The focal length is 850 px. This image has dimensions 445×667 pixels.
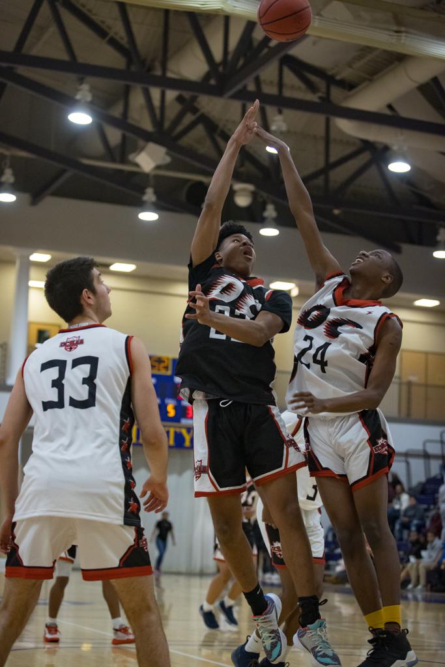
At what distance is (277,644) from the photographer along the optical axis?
14.0 ft

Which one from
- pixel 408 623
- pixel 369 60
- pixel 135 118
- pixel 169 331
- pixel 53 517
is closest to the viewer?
pixel 53 517

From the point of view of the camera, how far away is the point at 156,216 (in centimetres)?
2091

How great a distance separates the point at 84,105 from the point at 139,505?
48.0ft

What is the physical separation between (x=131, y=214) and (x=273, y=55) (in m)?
11.1

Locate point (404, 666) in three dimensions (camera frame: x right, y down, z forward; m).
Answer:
(0.86, 1.57, 4.02)

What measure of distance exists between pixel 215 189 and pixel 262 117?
49.6 feet

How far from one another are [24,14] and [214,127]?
6134mm

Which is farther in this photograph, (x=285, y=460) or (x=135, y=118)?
(x=135, y=118)

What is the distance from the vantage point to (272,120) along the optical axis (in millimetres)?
21500

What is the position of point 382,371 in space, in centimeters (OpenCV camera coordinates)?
(83, 20, 441)

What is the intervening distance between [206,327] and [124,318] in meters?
21.8

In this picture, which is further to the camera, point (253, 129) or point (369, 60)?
point (369, 60)

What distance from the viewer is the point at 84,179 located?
80.2ft

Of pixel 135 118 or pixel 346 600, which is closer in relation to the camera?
pixel 346 600

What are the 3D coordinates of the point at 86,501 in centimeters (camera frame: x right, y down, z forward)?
(-53, 65, 333)

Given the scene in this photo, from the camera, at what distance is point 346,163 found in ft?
82.6

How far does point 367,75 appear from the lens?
1894 centimetres

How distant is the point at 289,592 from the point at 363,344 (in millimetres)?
1623

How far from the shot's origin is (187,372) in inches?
180

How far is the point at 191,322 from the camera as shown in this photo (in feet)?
15.5

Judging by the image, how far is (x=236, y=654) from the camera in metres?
4.59

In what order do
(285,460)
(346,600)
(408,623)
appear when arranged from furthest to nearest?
(346,600)
(408,623)
(285,460)
